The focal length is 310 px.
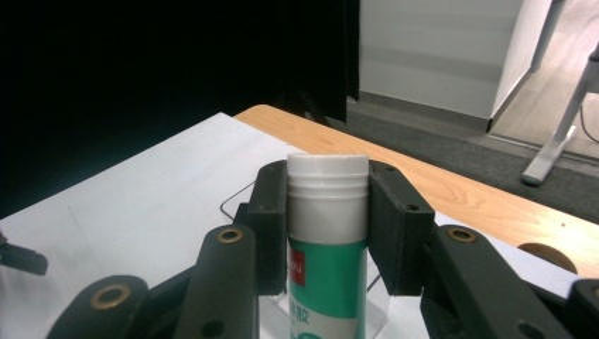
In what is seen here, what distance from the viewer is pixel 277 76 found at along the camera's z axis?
1368 millimetres

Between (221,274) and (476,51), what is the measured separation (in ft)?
5.506

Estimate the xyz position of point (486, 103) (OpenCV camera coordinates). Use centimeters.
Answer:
(91.6, -31.9, 148.9)

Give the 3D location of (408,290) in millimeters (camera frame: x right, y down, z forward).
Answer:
(28, 31, 77)

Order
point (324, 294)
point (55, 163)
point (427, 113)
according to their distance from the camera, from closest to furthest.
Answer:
point (324, 294) < point (55, 163) < point (427, 113)

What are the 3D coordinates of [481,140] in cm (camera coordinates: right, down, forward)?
(89.0, -14.0, 149.3)

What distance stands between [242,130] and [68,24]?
0.549 m

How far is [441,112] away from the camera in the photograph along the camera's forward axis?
1.659m

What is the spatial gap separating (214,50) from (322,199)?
3.616ft

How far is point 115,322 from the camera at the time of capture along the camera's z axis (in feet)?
0.166

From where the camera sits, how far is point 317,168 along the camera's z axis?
86 mm

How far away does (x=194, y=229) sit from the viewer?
37.2cm

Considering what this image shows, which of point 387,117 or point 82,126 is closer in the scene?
point 82,126

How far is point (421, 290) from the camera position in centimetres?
7.8

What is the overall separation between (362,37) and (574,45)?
176.2 cm

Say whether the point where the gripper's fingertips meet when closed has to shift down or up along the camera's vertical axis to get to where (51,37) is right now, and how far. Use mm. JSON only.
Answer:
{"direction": "up", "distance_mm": 312}

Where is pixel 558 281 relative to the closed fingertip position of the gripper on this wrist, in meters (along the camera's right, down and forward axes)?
(0.214, 0.090, 0.149)

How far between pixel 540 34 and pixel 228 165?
7.115 ft

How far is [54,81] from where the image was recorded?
2.421 feet

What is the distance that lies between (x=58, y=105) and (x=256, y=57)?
27.49 inches

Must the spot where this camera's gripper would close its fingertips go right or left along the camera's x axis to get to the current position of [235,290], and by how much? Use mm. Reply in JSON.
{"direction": "left", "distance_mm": 20}

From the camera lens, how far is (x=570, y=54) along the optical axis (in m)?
2.177

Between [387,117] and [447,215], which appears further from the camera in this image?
[387,117]

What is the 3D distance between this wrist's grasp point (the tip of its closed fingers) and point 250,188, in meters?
0.317

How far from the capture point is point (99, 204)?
42.8cm

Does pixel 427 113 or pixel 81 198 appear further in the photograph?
pixel 427 113

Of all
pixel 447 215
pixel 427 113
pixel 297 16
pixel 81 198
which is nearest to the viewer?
pixel 447 215
